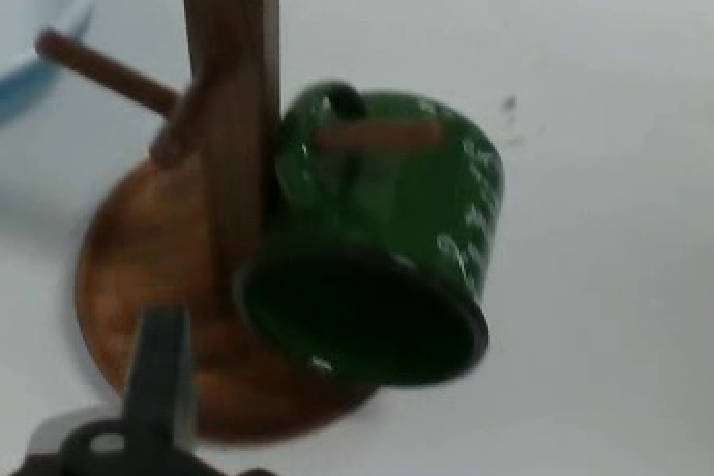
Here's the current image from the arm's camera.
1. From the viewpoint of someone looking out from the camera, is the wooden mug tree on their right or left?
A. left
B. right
A
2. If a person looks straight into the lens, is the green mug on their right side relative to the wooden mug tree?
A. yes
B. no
B
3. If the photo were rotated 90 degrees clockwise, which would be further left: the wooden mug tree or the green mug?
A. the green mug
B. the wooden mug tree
A
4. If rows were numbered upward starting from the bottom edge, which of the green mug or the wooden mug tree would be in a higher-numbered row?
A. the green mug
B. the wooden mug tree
B
